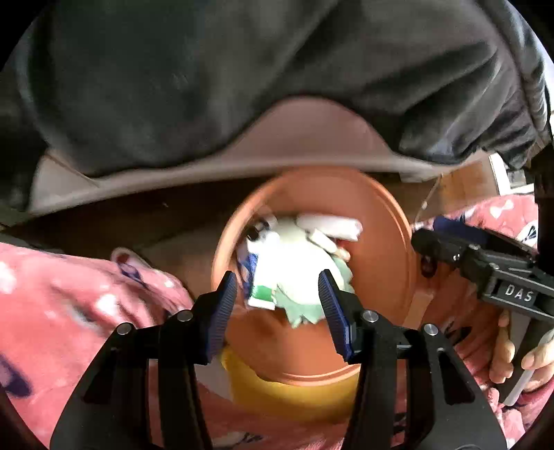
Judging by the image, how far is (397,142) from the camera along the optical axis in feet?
0.532

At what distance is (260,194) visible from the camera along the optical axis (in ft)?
0.618

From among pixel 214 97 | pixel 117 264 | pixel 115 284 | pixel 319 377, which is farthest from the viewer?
pixel 117 264

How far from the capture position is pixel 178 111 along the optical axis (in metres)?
0.081

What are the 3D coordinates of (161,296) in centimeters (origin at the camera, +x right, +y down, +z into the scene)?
(-16.2, 9.8, 24.9)

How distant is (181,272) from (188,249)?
52 mm

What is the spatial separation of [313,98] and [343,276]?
25.6 centimetres

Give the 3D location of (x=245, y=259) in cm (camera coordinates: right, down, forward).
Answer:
(-5.2, 5.3, 32.2)

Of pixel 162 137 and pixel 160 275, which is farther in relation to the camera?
pixel 160 275

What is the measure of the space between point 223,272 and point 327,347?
180 mm

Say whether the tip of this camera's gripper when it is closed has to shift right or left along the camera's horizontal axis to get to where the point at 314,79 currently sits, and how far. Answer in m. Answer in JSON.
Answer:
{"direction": "right", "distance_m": 0.026}

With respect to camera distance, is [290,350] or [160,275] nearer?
[290,350]

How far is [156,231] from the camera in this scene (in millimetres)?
396

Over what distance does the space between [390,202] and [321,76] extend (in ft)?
0.539

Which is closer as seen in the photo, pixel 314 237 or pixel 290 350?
pixel 290 350

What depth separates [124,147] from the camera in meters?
0.090

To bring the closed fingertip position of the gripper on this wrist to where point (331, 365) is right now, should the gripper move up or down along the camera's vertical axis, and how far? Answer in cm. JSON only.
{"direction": "down", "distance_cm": 13.2}

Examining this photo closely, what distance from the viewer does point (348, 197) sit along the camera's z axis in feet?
0.885

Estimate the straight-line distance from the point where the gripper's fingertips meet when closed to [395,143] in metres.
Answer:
0.157

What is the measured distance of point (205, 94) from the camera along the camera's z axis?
0.081m

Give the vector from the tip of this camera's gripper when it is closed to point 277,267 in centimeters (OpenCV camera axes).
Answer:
(-0.3, 2.9, 18.2)

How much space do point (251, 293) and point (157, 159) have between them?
0.226 meters

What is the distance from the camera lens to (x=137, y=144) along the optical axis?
0.090 m

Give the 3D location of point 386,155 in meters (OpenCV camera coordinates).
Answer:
(0.207, -0.133, 0.358)

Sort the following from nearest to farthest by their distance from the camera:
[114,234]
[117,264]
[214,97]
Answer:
[214,97] < [117,264] < [114,234]

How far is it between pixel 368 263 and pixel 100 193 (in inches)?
17.96

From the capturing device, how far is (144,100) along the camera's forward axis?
66 millimetres
